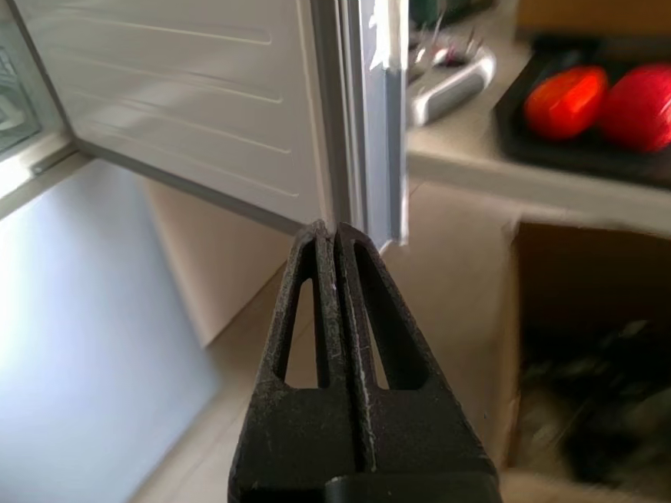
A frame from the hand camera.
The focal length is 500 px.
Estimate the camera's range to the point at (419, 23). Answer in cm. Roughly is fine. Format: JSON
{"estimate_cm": 88}

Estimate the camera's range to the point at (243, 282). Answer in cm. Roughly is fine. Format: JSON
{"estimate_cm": 147}

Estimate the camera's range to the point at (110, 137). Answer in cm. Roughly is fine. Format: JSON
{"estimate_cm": 74}

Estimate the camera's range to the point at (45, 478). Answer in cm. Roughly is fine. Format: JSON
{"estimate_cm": 91}

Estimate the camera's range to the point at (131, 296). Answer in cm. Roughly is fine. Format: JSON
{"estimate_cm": 98}

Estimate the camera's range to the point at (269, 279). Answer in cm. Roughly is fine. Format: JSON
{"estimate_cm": 157}

